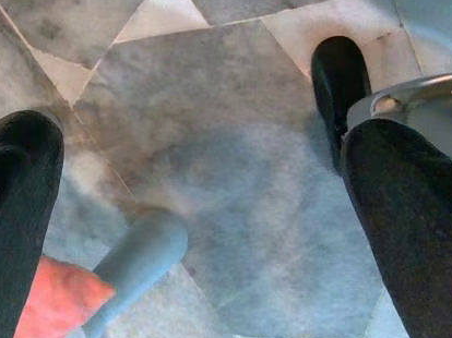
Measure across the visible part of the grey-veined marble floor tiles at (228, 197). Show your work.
Actual size ≈ 47.9 cm
Edge pixels: (170, 34), (278, 336)
Apparent size = sqrt((278 - 170)^2 + (336 - 34)^2) = 321 px
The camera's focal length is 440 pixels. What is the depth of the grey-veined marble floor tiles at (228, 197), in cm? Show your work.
Depth = focal length * actual size / apparent size = 440 * 47.9 / 321 = 65.7 cm
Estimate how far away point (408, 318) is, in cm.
7.6
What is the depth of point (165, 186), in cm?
68.9
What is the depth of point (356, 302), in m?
0.621
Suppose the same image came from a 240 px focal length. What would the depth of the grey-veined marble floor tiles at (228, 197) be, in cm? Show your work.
Depth = focal length * actual size / apparent size = 240 * 47.9 / 321 = 35.8 cm
